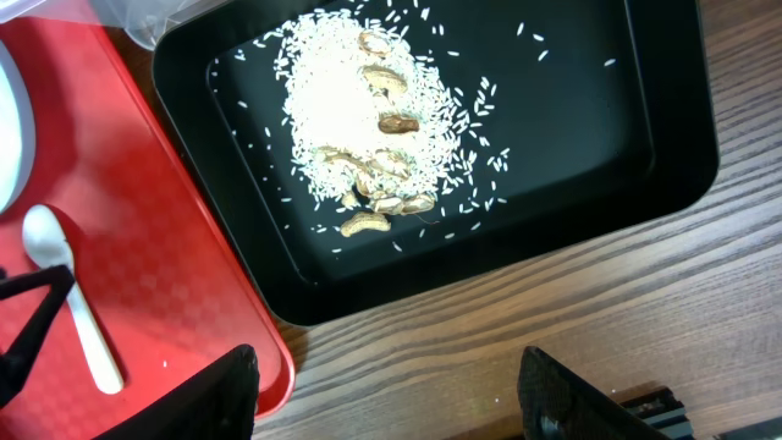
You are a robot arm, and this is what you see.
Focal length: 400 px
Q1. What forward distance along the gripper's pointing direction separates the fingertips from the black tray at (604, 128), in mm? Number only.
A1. 170

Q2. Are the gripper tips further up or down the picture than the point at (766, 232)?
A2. down

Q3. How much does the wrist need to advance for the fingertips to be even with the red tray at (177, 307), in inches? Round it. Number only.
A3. 7

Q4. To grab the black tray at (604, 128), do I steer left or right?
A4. right

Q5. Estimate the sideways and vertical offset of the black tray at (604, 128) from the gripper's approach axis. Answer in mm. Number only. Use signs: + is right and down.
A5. (131, -21)

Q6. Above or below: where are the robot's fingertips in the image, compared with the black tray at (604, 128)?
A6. below

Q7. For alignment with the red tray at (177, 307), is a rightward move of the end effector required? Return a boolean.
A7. false

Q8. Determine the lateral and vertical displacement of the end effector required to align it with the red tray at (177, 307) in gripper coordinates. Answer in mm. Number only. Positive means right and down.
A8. (-159, 113)

